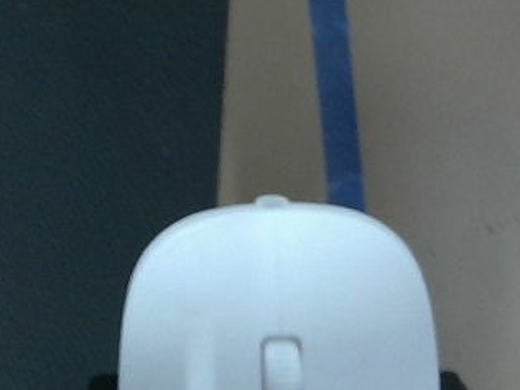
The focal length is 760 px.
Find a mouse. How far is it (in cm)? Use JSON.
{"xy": [280, 362], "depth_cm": 13.1}
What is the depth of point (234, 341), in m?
0.131
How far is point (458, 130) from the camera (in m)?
0.210
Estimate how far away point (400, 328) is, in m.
0.133
